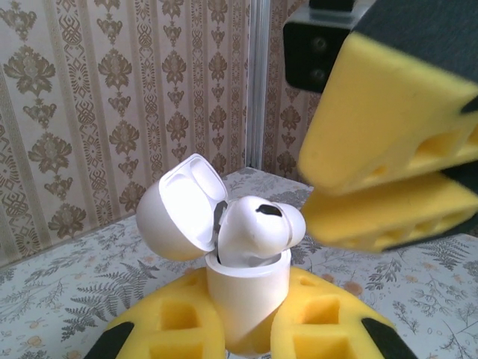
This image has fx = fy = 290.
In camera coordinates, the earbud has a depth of 6.3 cm.
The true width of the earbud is 2.1 cm.
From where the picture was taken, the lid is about 6.2 cm away.
